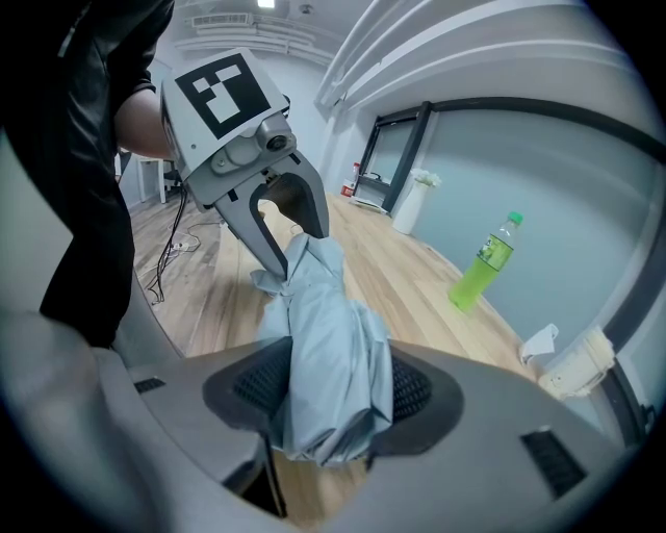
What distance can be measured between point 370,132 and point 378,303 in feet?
7.65

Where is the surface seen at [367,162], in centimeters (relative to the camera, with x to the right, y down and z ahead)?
(42.0, -133.3, 185.4)

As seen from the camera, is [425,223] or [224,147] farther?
[425,223]

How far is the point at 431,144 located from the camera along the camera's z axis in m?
1.00

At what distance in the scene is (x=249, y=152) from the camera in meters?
0.10

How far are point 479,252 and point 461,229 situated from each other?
77.2cm

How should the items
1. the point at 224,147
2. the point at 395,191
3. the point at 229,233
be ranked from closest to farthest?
the point at 224,147
the point at 229,233
the point at 395,191

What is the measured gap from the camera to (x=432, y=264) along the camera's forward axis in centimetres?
47.0

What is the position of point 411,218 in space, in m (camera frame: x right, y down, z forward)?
(0.336, -0.200, 0.644)

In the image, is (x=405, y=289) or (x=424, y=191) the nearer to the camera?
(x=405, y=289)

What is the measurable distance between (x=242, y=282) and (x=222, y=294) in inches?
1.32

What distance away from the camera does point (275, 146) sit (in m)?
0.10

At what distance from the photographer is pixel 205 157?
0.245ft

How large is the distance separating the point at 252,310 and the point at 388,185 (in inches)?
62.70

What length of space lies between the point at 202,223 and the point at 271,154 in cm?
214.7

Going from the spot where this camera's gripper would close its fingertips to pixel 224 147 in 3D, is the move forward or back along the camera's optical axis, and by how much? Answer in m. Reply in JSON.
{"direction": "back", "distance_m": 0.020}

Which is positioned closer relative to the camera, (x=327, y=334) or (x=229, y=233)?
(x=327, y=334)

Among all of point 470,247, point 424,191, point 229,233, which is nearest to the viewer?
point 229,233

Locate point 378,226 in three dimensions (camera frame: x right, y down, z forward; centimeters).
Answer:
(17.6, -15.3, 63.4)

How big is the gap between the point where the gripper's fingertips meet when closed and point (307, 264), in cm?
7.3

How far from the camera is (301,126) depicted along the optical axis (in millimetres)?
2077

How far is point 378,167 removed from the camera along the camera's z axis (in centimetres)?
169.4

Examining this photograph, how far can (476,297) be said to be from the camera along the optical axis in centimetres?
27.4

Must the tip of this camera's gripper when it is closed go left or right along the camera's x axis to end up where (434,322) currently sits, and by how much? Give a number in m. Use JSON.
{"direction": "right", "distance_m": 0.179}

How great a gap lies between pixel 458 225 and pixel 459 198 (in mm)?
186

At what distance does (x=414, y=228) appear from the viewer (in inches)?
46.93

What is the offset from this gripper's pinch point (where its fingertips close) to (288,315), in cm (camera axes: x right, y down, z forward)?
(-2.8, -1.4, 0.1)
